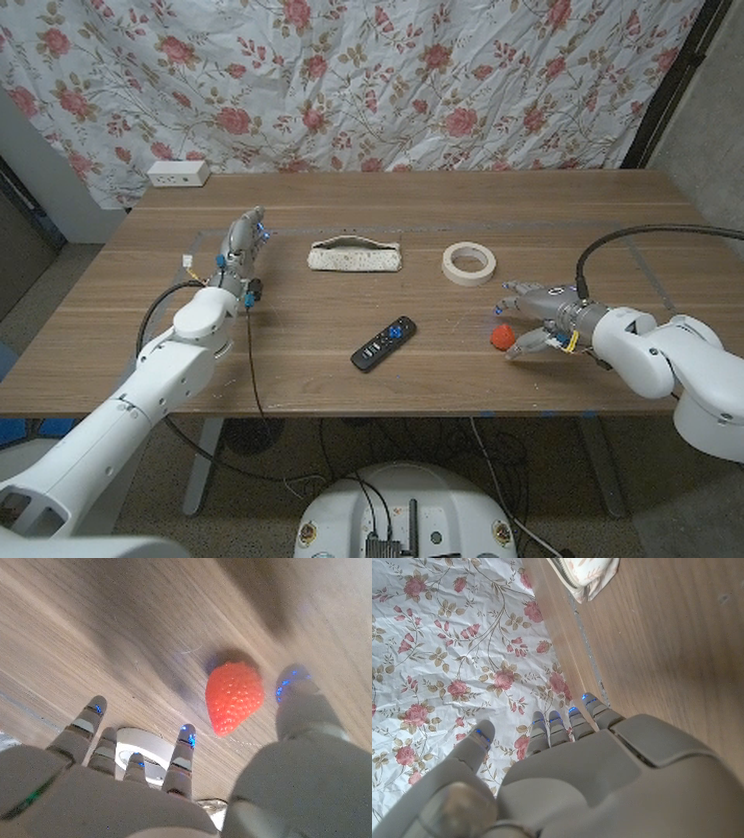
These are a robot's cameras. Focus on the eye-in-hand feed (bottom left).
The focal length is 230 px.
> how far away is the strawberry seen at [231, 696] from the camera in this shot
(in inches)
5.9
> Do you know how wide the strawberry seen at [231, 696] is, in inches?
1.6
